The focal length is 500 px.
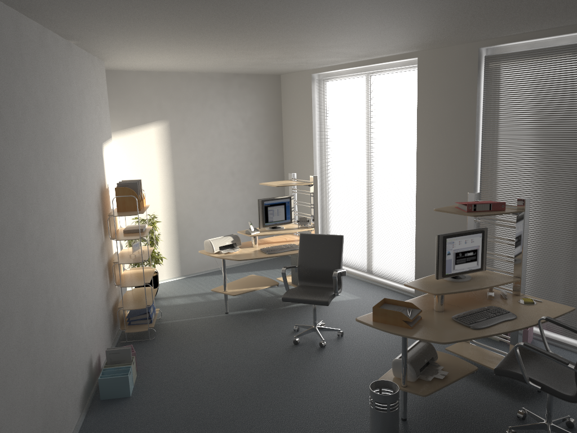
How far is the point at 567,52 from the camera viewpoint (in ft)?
14.9

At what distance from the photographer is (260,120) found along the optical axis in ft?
26.0

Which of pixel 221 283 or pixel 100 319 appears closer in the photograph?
pixel 100 319

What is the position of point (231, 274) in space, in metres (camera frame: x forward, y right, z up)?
(7.60, -0.87, -0.88)

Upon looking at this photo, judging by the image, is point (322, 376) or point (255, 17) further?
point (322, 376)

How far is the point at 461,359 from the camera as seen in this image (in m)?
4.10

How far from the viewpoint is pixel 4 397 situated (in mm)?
2630

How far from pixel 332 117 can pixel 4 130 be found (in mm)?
5048

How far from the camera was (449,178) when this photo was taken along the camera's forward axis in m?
5.68

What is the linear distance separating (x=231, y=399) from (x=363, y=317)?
131cm

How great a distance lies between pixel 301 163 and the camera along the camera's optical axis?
25.9 feet

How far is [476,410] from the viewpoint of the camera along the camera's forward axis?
12.7 ft

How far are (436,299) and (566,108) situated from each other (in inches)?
88.8

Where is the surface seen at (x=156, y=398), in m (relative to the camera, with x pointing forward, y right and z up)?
(4.21, -1.11, -1.53)

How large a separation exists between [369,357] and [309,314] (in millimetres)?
1236

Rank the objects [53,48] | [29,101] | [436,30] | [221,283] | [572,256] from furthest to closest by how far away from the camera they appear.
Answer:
[221,283]
[572,256]
[436,30]
[53,48]
[29,101]

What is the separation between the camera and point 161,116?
23.0ft

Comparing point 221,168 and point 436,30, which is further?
point 221,168

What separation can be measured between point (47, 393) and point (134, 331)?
6.62 ft

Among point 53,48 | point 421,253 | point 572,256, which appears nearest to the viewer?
point 53,48

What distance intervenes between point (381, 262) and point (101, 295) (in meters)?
3.68

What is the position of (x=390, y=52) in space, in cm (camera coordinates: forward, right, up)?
(578, 118, 189)

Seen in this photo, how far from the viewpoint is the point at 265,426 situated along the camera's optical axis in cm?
377
